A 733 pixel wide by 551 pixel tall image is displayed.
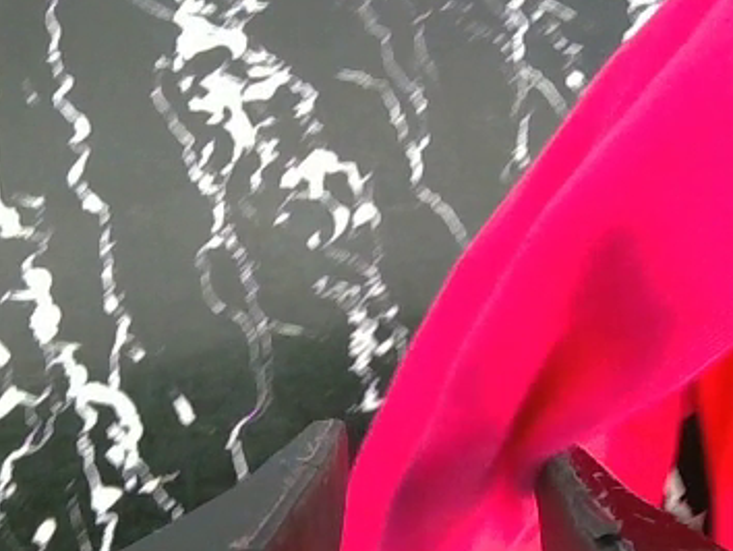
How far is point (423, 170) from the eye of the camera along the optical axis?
35.3 centimetres

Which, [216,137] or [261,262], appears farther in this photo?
[216,137]

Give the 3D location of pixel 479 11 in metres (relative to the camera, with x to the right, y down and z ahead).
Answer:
(0.056, -0.128, 0.402)

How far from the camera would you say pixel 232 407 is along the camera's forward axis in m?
0.294

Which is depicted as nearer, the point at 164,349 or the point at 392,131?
the point at 164,349

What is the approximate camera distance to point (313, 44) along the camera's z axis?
14.94 inches

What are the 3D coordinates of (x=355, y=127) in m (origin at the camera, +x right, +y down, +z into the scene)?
(-0.004, -0.064, 0.360)

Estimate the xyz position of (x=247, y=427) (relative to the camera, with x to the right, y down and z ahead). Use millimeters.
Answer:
(-42, 55, 291)

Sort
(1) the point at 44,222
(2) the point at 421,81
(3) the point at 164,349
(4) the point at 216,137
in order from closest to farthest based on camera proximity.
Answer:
1. (3) the point at 164,349
2. (1) the point at 44,222
3. (4) the point at 216,137
4. (2) the point at 421,81

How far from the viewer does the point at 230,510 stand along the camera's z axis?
0.100 meters

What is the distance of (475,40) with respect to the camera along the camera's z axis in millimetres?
392

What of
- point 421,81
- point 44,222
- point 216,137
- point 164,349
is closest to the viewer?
point 164,349

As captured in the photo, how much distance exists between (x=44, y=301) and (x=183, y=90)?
110 mm

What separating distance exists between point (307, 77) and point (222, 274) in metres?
0.105

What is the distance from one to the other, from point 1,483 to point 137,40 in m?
0.196

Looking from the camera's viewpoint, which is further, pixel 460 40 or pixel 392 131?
pixel 460 40

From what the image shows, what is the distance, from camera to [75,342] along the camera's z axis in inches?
11.84

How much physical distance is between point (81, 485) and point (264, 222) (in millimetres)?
121

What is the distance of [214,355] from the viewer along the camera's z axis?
0.303m

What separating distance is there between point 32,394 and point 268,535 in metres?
0.225

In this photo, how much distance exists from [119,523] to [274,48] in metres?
0.215

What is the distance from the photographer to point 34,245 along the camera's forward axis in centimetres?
31.8

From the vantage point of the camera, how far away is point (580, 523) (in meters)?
0.100
